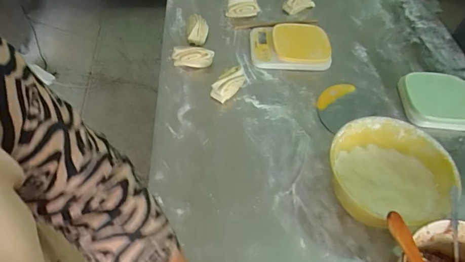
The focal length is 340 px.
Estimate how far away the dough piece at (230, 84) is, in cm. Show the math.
Endpoints: (242, 67), (212, 98)
Actual size ≈ 9.7 cm
Size in pixels = √((242 − 212)² + (98 − 67)²) = 43 px
Depth = focal length × actual size / size in pixels = 340 × 9.7 / 43 = 76.7 cm
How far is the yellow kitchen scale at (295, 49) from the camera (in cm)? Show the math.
Endpoints: (250, 47), (331, 47)
Actual size ≈ 20.7 cm
Size in pixels = 331 − 250 = 81 px
Depth = focal length × actual size / size in pixels = 340 × 20.7 / 81 = 86.9 cm
